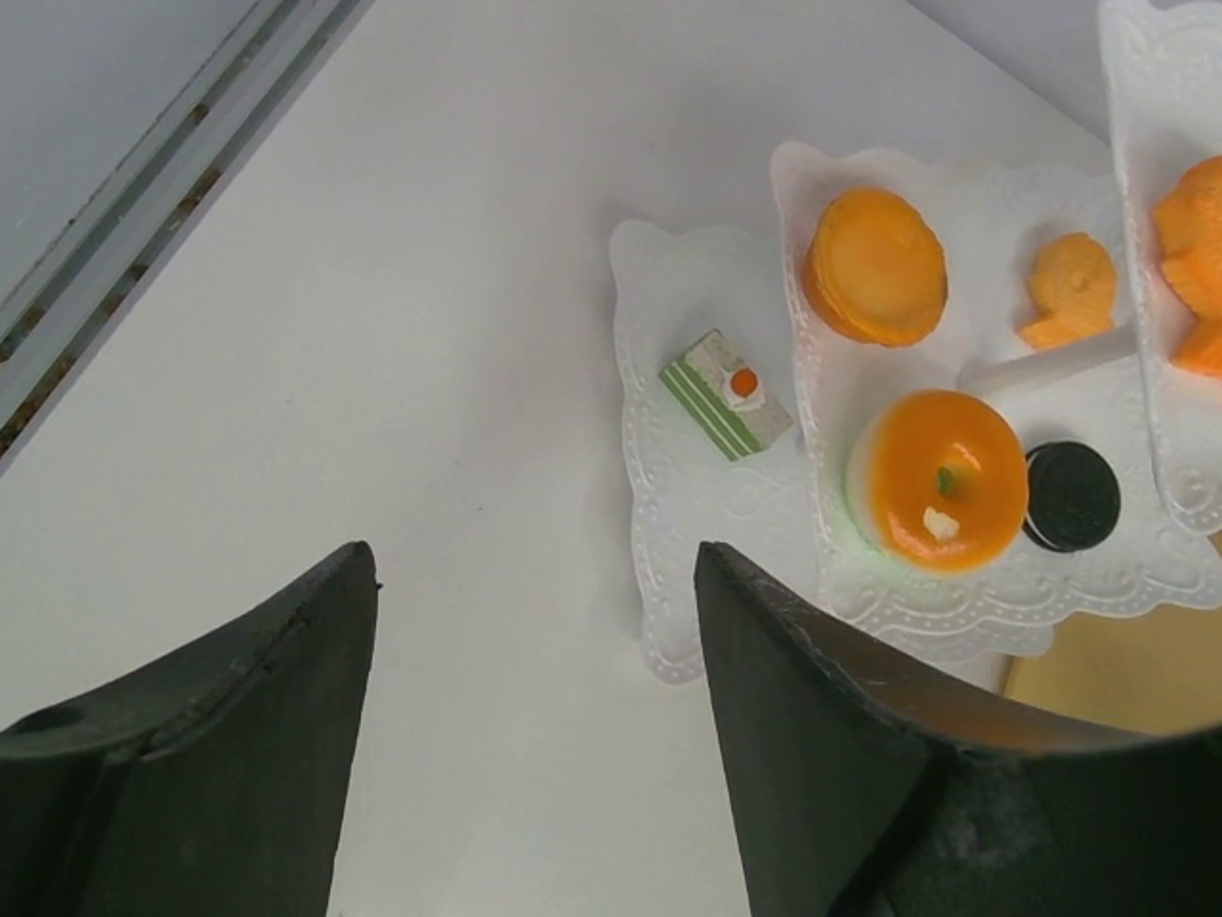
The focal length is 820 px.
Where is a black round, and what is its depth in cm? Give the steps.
Pixel: (1072, 493)
Edge pixels: (1071, 553), (1076, 443)
Apparent span = √((1076 − 1071)² + (553 − 443)²) = 110 px
Actual span ≈ 4.6 cm
Distance = focal length × actual span / apparent span = 820 × 4.6 / 110 = 34.3 cm
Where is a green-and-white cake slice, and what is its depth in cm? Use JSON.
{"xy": [726, 392], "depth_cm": 42.6}
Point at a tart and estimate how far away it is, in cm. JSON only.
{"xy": [940, 480], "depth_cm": 29.5}
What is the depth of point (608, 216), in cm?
46.8
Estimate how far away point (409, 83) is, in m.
0.456
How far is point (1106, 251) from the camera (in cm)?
35.8
